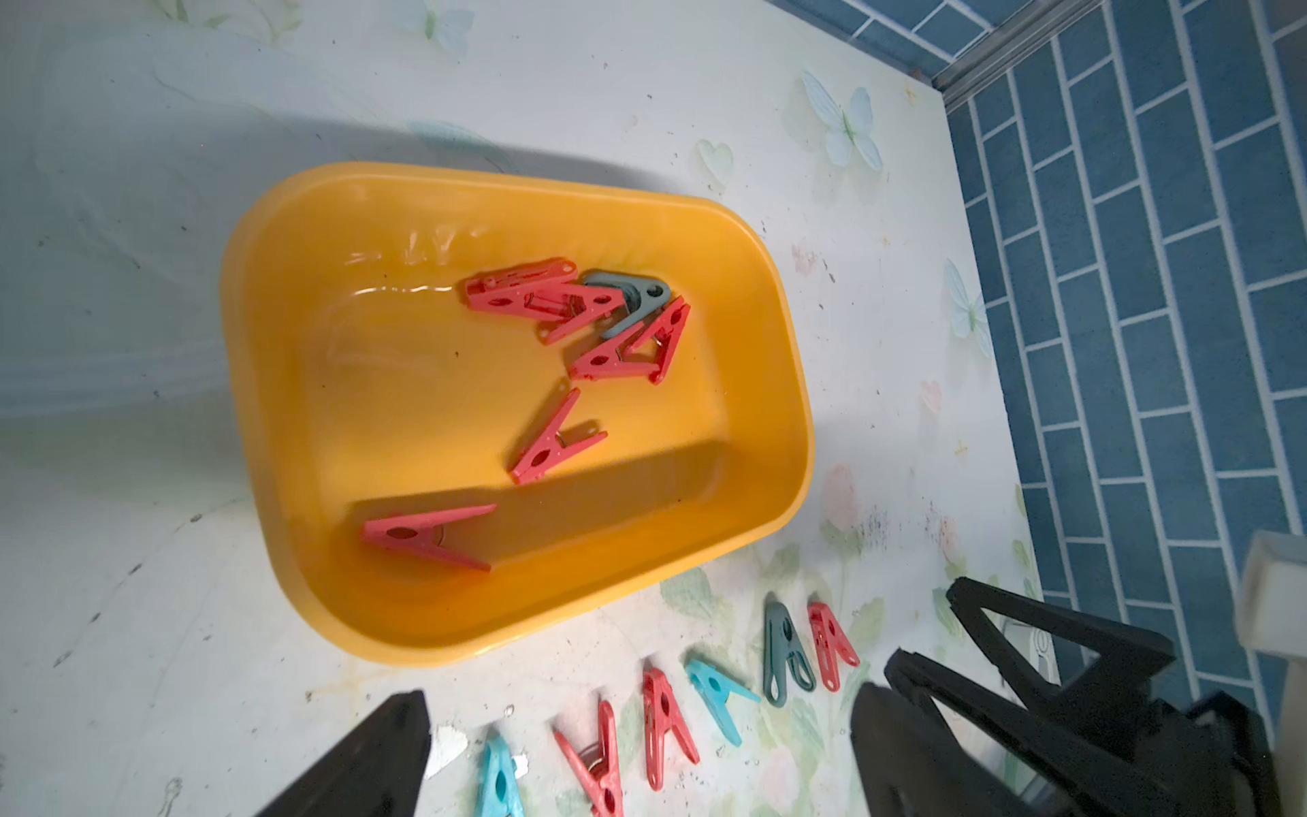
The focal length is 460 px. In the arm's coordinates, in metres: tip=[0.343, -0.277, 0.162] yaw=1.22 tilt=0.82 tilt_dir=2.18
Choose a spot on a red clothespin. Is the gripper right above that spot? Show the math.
Red clothespin: pixel (664, 719)
Going straight down, the gripper lands at: (520, 621)
Offset right in the picture ≈ 0.099 m
Offset up in the picture ≈ -0.066 m
Picture right, in the arm's axes = (cos(yaw), sin(yaw)) = (cos(1.22), sin(1.22)) = (0.344, 0.939)
Picture up, in the arm's axes = (-sin(yaw), cos(yaw)) = (-0.939, 0.344)
Move = offset right × picture right + offset up × picture up = 0.099 × (0.344, 0.939) + (-0.066) × (-0.939, 0.344) = (0.096, 0.070) m
Target = tip + move = (0.343, -0.277) + (0.096, 0.070) = (0.439, -0.207) m
Length of the move = √(0.096² + 0.070²) = 0.119 m
Lined up (within 0.02 m)? 0.119 ≥ 0.02, so no
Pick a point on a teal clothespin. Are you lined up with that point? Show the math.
Teal clothespin: pixel (710, 682)
Going straight down, the gripper lands at: (520, 621)
Offset right in the picture ≈ 0.136 m
Offset up in the picture ≈ -0.057 m
Picture right, in the arm's axes = (cos(yaw), sin(yaw)) = (cos(1.22), sin(1.22)) = (0.344, 0.939)
Picture up, in the arm's axes = (-sin(yaw), cos(yaw)) = (-0.939, 0.344)
Move = offset right × picture right + offset up × picture up = 0.136 × (0.344, 0.939) + (-0.057) × (-0.939, 0.344) = (0.100, 0.108) m
Target = tip + move = (0.343, -0.277) + (0.100, 0.108) = (0.443, -0.169) m
Length of the move = √(0.100² + 0.108²) = 0.147 m
Lined up (within 0.02 m)? 0.147 ≥ 0.02, so no
